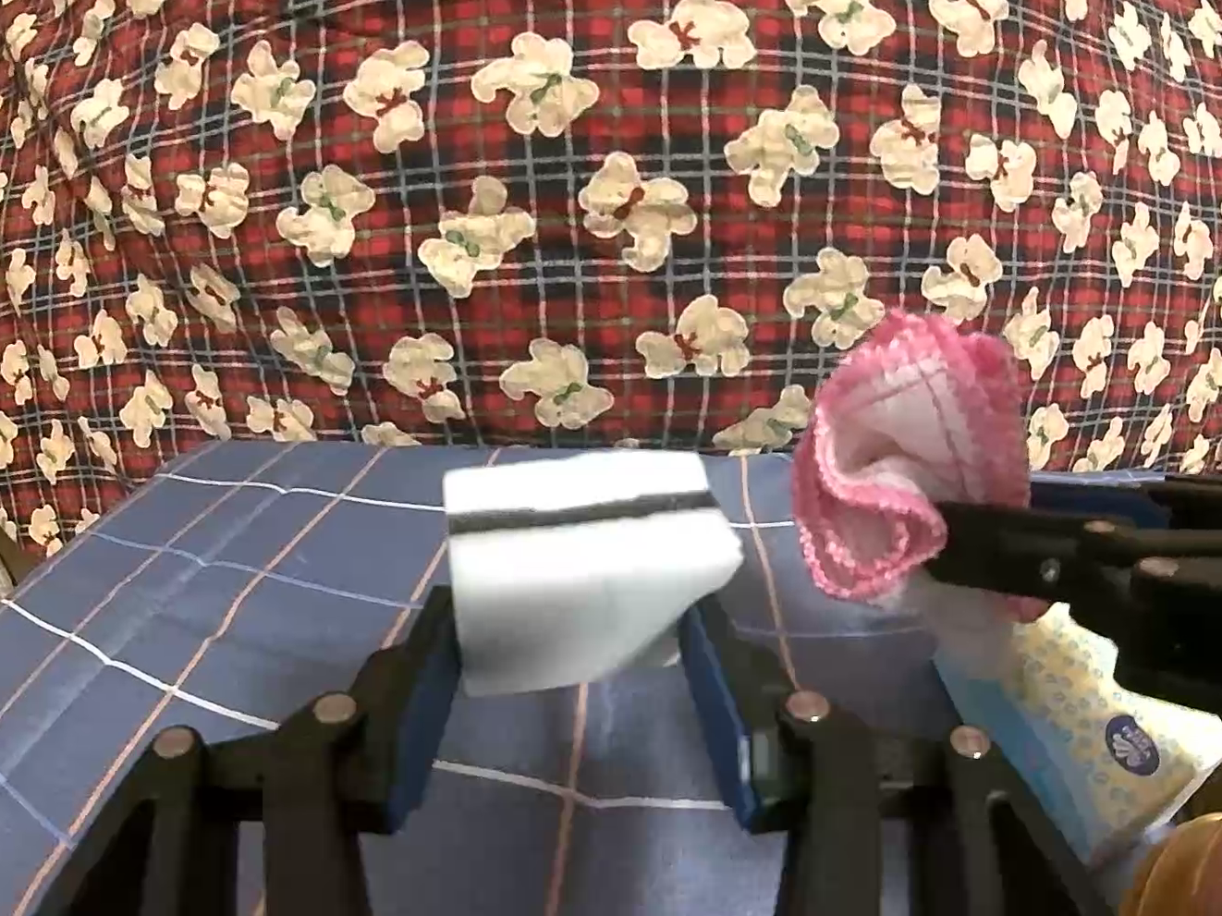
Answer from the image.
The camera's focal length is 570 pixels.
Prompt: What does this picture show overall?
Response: Black gripper jaws are around a white object with a dark stripe above a blue checked cloth, with a pink-edged cloth held in another black gripper at the right and a red plaid bear-print fabric behind.

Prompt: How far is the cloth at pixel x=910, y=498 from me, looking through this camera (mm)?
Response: 104 mm from the camera.

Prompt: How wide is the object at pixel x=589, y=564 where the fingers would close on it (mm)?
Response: Something like 51 mm.

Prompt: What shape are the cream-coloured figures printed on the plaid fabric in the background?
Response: They are shaped like teddy bears.

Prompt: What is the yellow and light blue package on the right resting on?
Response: It is resting on the blue checked cloth.

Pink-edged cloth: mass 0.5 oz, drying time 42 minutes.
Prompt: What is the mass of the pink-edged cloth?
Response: The pink-edged cloth has a mass of 0.5 oz.

